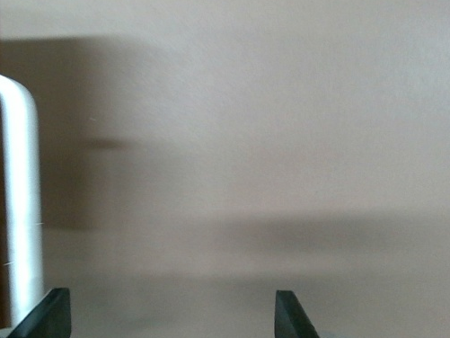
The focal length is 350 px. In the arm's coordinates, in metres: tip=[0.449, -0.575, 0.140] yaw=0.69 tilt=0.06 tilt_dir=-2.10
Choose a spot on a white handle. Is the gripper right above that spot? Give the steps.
White handle: at (17, 208)
Where the gripper would land: (194, 217)
Gap right in the image ≈ -0.078 m
Gap up in the image ≈ 0.042 m
Image right, in the arm's axes = (cos(yaw), sin(yaw)) = (cos(0.69), sin(0.69)) = (0.771, 0.637)
Image up, in the arm's axes = (-sin(yaw), cos(yaw)) = (-0.637, 0.771)
Move = gap right · image right + gap up · image up = -0.078 · (0.771, 0.637) + 0.042 · (-0.637, 0.771) = (-0.087, -0.017) m
Goal = tip + move = (0.449, -0.575) + (-0.087, -0.017) = (0.362, -0.592) m
Distance to move = √((-0.087)² + (-0.017)²) = 0.089 m
Lined up (within 0.02 m)? 0.089 ≥ 0.02, so no
